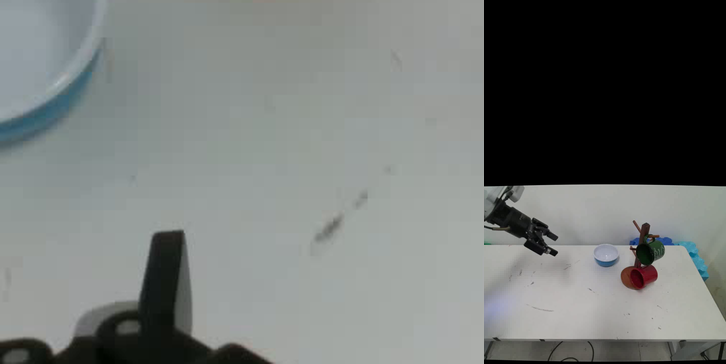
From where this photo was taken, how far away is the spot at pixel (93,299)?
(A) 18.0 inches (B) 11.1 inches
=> A
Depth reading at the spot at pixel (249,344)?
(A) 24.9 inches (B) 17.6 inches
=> B
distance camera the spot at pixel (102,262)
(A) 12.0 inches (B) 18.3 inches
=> B
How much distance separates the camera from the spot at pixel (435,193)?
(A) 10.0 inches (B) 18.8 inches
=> B
